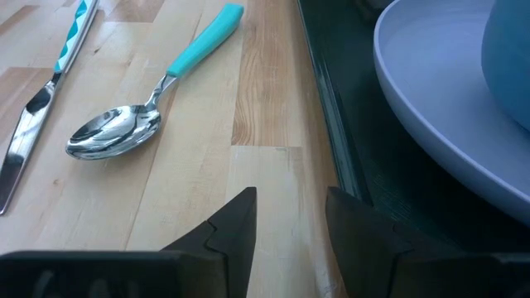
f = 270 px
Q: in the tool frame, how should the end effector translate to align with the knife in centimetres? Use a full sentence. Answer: For the TCP to aim directly at the knife, the required in-plane correction is 16.1 centimetres to the left and 1.5 centimetres up.
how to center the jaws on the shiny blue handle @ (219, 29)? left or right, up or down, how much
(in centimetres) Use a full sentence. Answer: Before approaching the shiny blue handle @ (219, 29), the arm must first move 5.0 centimetres to the left and 7.3 centimetres up.
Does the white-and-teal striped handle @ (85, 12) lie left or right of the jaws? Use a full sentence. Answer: In the photo, the white-and-teal striped handle @ (85, 12) is found to the left of the gripper.
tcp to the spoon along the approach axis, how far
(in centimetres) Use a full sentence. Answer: The approach-axis offset between the TCP and the spoon is 5.2 centimetres.
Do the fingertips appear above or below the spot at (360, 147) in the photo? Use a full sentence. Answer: The fingertips appear below the spot at (360, 147) in the photo.
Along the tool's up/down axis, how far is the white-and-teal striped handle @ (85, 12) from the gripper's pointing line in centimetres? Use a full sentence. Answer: Measured in the wrist cam image, the white-and-teal striped handle @ (85, 12)'s vertical distance from the end effector's aim line is 8.9 centimetres up.
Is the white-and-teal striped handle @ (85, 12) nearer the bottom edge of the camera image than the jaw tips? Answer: No.
